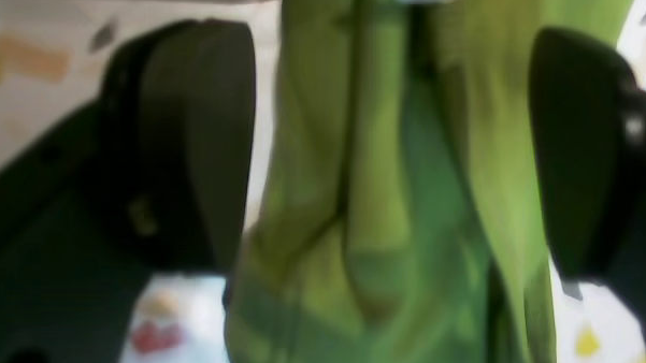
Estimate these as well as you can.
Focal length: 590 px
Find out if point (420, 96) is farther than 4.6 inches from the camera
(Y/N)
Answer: Y.
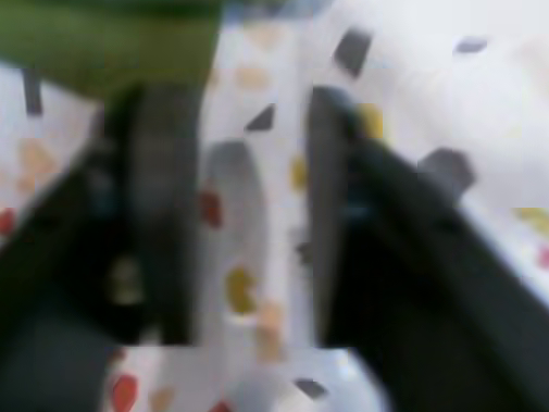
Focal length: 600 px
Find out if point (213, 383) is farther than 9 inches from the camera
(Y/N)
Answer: N.
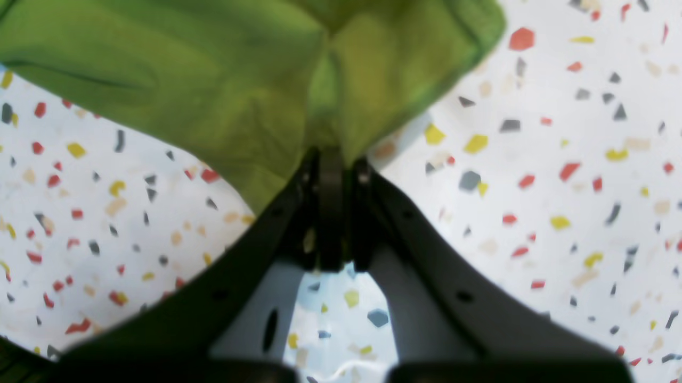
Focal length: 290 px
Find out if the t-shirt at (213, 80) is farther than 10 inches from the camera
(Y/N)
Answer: N.
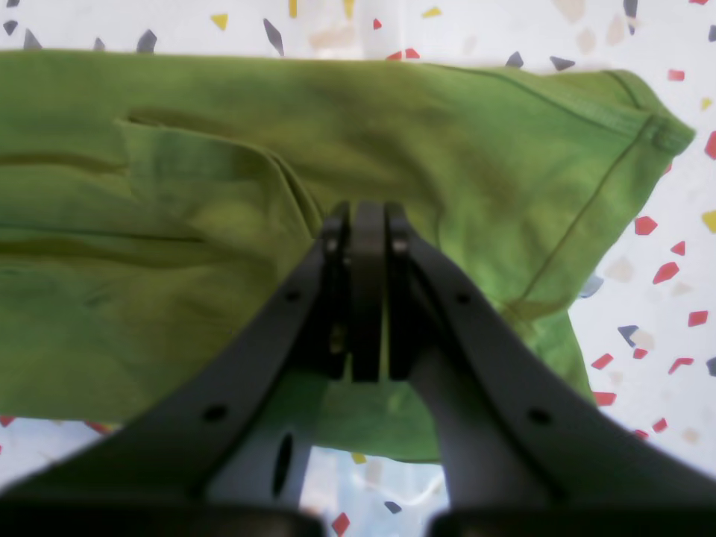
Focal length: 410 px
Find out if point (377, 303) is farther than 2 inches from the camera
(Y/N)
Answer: Y.
